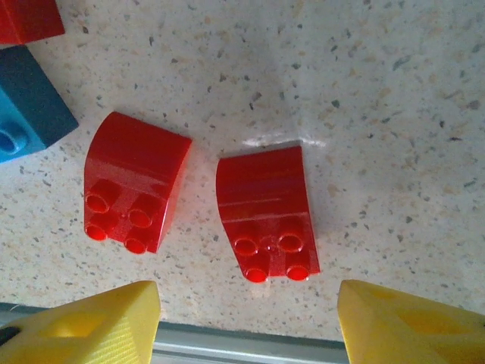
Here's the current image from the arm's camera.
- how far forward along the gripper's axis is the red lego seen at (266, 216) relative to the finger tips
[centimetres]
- about 1.9 centimetres
